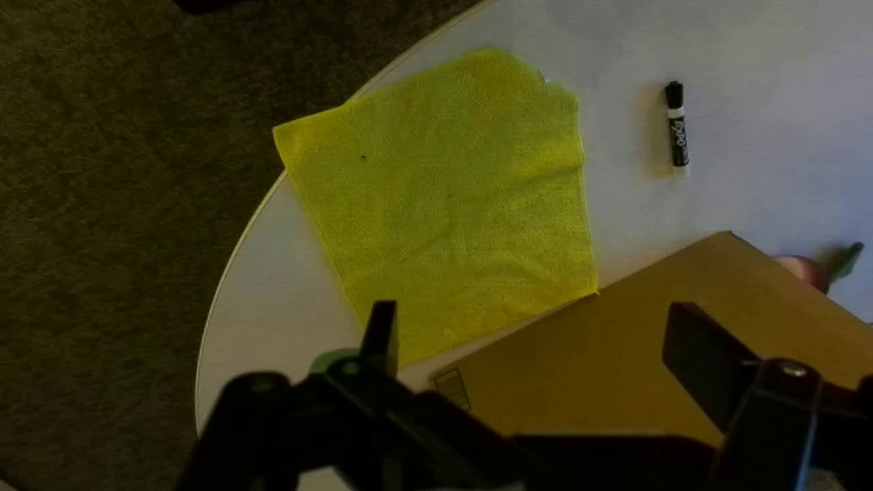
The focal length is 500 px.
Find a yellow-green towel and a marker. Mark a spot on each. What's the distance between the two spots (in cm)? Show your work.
Yellow-green towel: at (434, 168), depth ≈ 56.4 cm
Marker: at (674, 87), depth ≈ 57.1 cm
Gap across the image ≈ 28.8 cm
Depth gap = 57.1 - 56.4 = 0.7 cm
Total distance = sqrt(gap across the image^2 + depth gap^2) = sqrt(28.8^2 + 0.7^2) = 28.8 cm
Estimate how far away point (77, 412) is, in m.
1.688
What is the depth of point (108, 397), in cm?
167.8
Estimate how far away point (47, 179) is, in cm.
128.3
